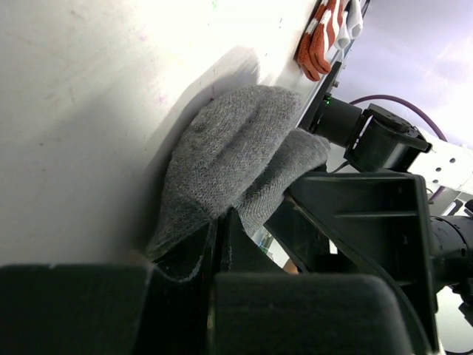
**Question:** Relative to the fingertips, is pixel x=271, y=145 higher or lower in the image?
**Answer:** higher

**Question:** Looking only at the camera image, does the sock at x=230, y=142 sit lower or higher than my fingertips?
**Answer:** higher

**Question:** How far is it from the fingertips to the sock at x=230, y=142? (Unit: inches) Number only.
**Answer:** 2.1

